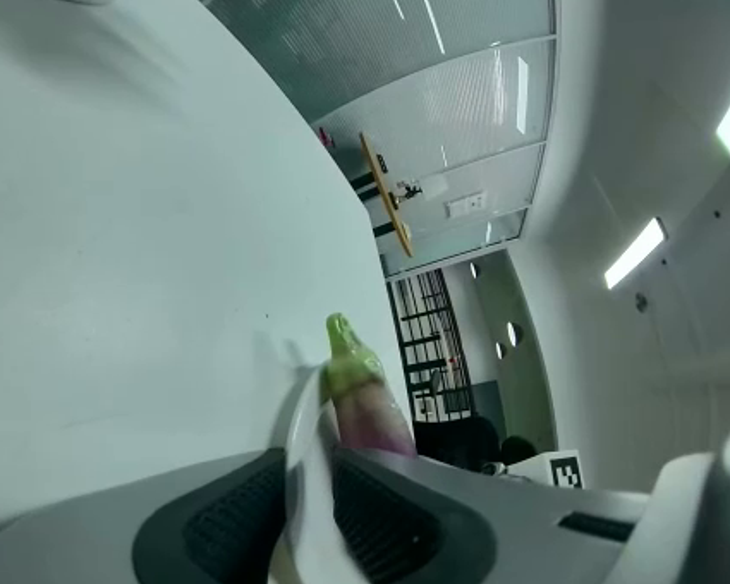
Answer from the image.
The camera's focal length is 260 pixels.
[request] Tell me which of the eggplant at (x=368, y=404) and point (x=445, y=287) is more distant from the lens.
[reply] Point (x=445, y=287) lies farther out.
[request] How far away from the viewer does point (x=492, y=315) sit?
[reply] 423.2cm, roughly.
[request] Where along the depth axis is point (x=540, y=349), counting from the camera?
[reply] Estimated at 334.1cm.
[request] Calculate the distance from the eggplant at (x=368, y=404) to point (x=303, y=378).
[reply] Best guess: 4.0cm.
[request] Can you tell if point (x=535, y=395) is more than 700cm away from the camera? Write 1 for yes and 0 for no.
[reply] 0
